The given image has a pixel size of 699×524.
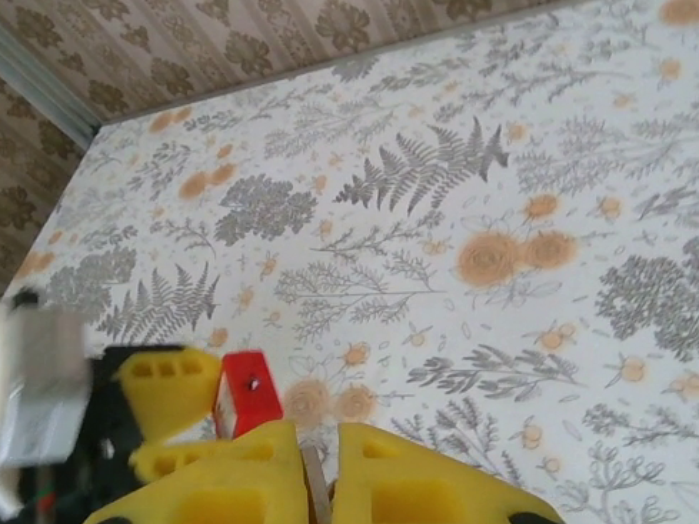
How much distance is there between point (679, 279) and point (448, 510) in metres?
0.33

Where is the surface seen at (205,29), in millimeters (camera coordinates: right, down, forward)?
(-183, -295, 683)

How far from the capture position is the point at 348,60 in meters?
0.64

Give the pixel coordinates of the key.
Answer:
[310, 471]

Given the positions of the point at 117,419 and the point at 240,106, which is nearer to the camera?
the point at 117,419

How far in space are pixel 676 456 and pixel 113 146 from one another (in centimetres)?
75.5

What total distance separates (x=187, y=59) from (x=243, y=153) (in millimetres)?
212

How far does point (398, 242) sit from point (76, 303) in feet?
1.28

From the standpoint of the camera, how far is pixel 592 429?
0.33 metres

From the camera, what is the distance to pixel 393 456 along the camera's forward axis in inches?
3.15

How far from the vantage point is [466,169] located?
46.8 cm

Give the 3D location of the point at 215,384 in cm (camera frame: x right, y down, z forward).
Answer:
(-6.6, 6.0, 27.3)

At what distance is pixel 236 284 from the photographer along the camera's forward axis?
516mm

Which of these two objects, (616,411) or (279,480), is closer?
(279,480)

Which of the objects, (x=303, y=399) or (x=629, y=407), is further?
(x=303, y=399)

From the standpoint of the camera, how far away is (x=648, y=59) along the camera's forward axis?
0.45 meters

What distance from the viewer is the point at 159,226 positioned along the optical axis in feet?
2.05

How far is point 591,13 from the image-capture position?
1.639 feet

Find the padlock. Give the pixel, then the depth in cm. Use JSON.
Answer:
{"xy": [250, 390], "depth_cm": 25.3}
